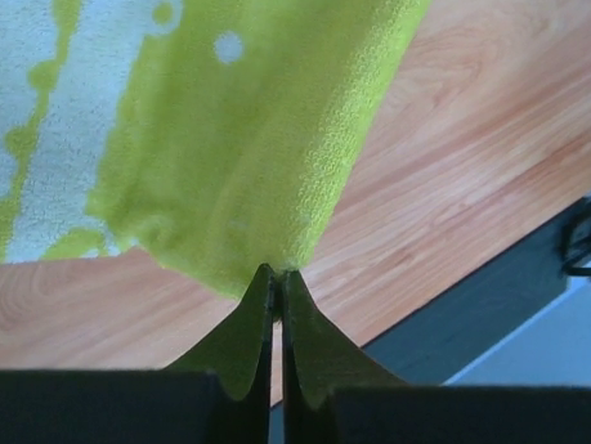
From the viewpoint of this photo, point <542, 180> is 35.7 centimeters away.
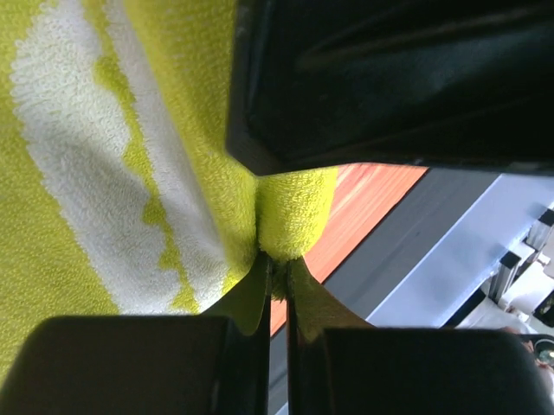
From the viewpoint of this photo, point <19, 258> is 10.1 centimeters away.
